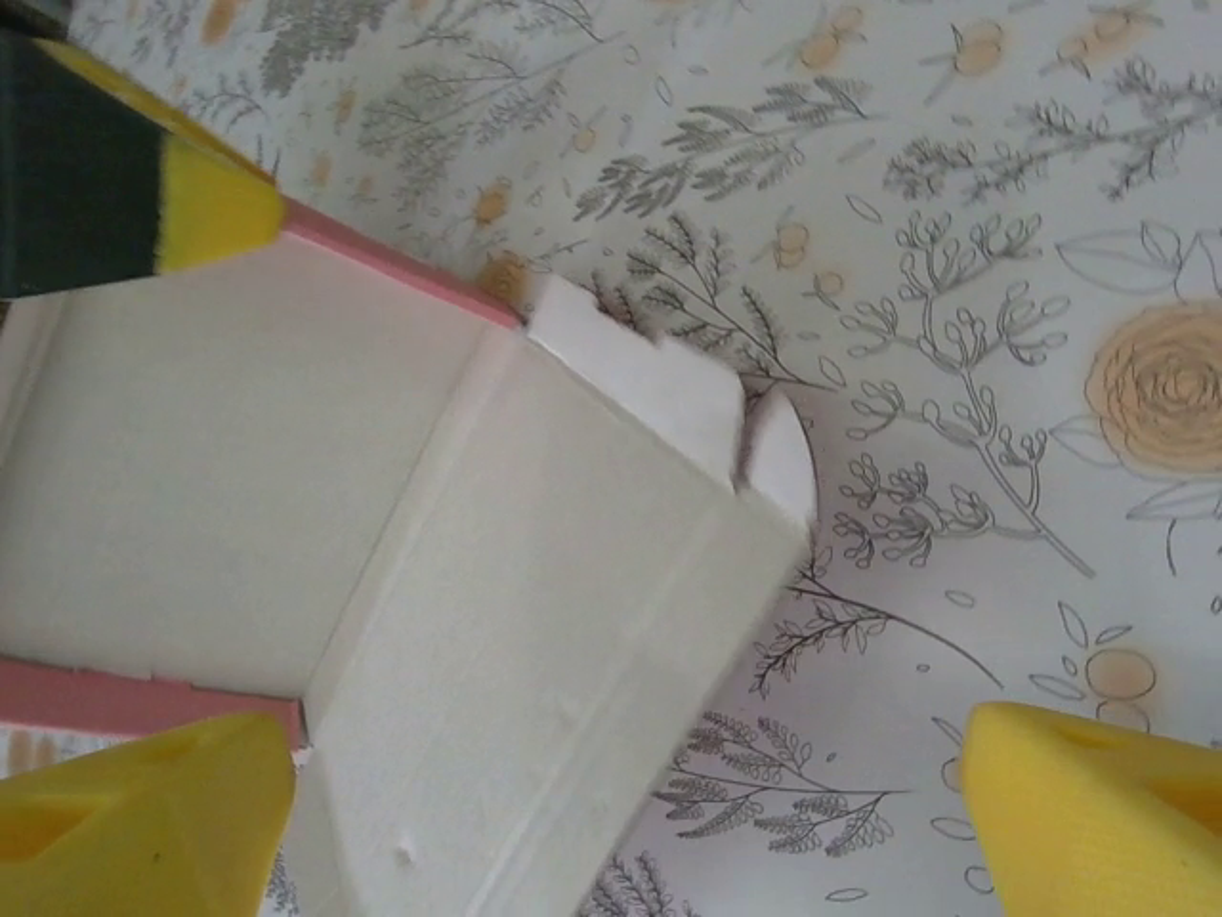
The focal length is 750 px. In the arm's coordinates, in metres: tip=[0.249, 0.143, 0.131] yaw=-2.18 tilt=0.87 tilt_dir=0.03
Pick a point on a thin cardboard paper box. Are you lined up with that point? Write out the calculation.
Thin cardboard paper box: pixel (294, 476)
Spot straight below the gripper: (894, 677)
Offset right in the image: about -0.194 m
Offset up in the image: about 0.070 m
Image right, in the arm's axes = (cos(yaw), sin(yaw)) = (cos(-2.18), sin(-2.18)) = (-0.572, -0.820)
Image up, in the arm's axes = (-sin(yaw), cos(yaw)) = (0.820, -0.572)
Move = offset right * image right + offset up * image up = -0.194 * (-0.572, -0.820) + 0.070 * (0.820, -0.572) = (0.168, 0.119) m
Goal = tip + move = (0.249, 0.143) + (0.168, 0.119) = (0.417, 0.262) m
Length of the move = sqrt(0.168^2 + 0.119^2) = 0.206 m
Lined up (within 0.02 m)? 0.206 >= 0.02, so no
